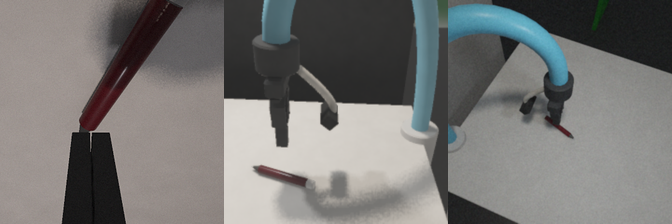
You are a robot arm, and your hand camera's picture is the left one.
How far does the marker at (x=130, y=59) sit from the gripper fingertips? 63 mm.
